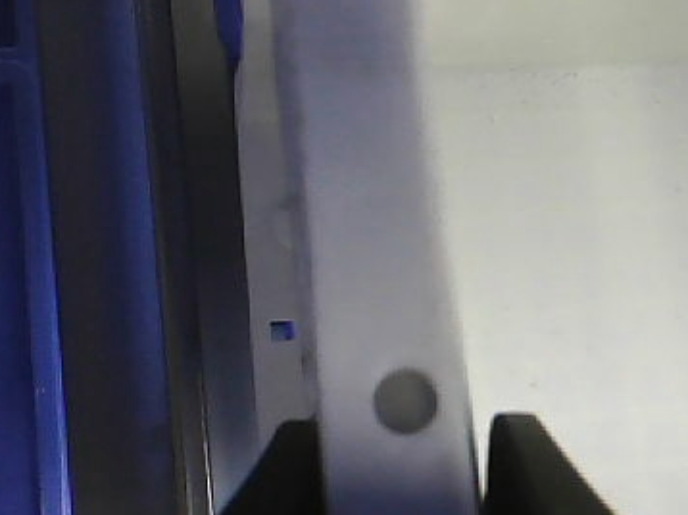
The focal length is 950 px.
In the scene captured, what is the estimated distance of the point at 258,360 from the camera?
29.0cm

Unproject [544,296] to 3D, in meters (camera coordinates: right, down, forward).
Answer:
(0.067, 0.013, 0.313)

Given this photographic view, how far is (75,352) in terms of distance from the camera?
0.329 m

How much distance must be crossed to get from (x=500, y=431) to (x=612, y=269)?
0.715 feet

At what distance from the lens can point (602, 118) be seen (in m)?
0.326

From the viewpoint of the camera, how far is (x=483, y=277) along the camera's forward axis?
0.314 metres

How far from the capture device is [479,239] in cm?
31.6

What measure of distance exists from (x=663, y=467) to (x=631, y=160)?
104mm

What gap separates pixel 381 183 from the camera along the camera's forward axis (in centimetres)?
9.7

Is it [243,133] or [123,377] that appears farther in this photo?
[123,377]

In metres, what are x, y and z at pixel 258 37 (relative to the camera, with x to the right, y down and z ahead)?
(-0.015, -0.038, 0.168)

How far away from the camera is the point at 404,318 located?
3.66 inches

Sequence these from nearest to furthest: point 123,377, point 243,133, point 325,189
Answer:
point 325,189 < point 243,133 < point 123,377

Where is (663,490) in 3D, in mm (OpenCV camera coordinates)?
(105, 77, 308)

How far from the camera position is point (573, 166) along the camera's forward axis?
0.322m

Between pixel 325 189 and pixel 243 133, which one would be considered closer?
pixel 325 189

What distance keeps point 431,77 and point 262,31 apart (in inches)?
6.84

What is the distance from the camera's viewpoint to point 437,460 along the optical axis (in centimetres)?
9.4

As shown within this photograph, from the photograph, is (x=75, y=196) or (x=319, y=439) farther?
(x=75, y=196)

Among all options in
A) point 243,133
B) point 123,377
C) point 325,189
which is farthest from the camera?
point 123,377

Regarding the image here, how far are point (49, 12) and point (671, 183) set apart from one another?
22.9cm

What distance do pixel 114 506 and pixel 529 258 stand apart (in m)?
0.160
